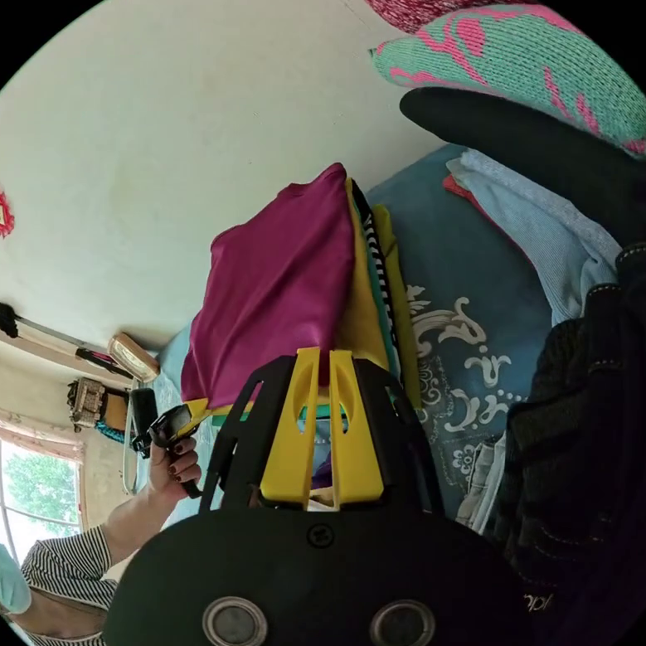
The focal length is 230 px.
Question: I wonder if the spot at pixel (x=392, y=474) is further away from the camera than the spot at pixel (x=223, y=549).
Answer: yes

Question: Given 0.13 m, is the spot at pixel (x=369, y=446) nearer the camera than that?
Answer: yes

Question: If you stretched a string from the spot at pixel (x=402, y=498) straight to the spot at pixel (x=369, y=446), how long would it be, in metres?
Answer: about 0.020 m

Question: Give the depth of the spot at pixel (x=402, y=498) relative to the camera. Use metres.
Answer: about 0.051 m

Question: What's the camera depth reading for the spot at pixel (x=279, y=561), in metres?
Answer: about 0.032 m

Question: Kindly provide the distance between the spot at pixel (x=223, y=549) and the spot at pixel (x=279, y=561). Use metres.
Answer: about 0.013 m

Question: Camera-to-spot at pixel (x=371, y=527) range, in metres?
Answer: about 0.039 m

